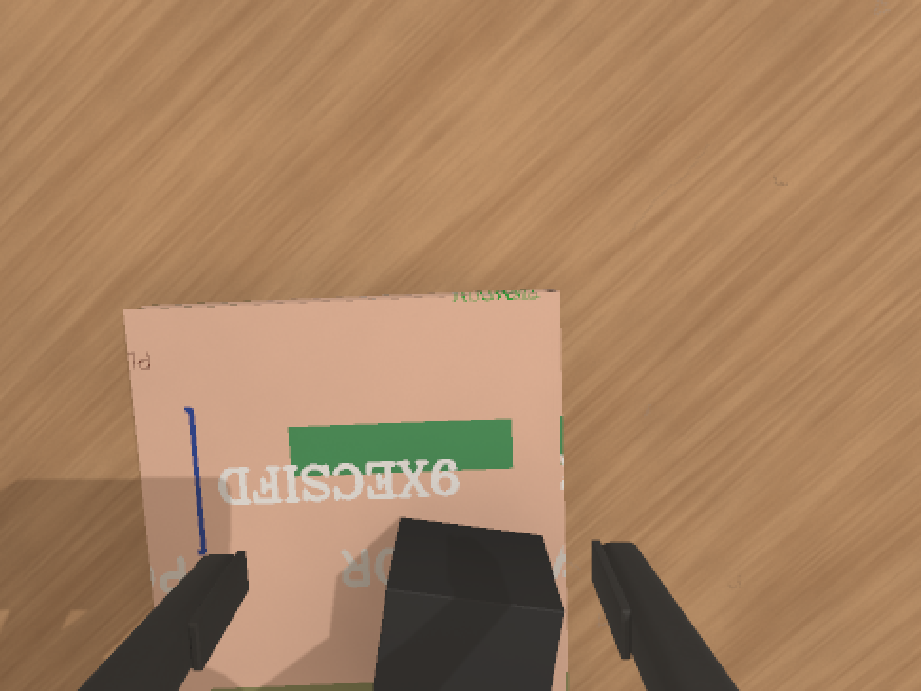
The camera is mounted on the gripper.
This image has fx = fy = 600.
**Question:** Check the distance from my fingertips to the book near <333, 485>. (Unit: cm) Format: JSON
**Answer:** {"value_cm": 7.0}

**Question:** How much should the hand move in the plane perpendicular to the gripper's axis to point right at the block near <464, 646>, in cm? Format: JSON Positive means right and up.
**Answer:** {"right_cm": 0.9, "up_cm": -3.6}

**Question:** What side-to-side motion aligns the claw with pixel <701, 505>, in cm? Format: JSON Use signs: + is right.
**Answer:** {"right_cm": 8.5}

**Question:** How long is a straight line from the fingertips to pixel <678, 149>, in cm? Format: JSON
**Answer:** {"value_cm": 13.7}

**Question:** How far is pixel <485, 82> from my fingertips, in cm? Format: JSON
**Answer:** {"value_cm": 13.2}

**Question:** What forward distance along the tool axis separates the fingertips from the block near <464, 646>, in cm? Format: JSON
**Answer:** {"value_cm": 2.5}

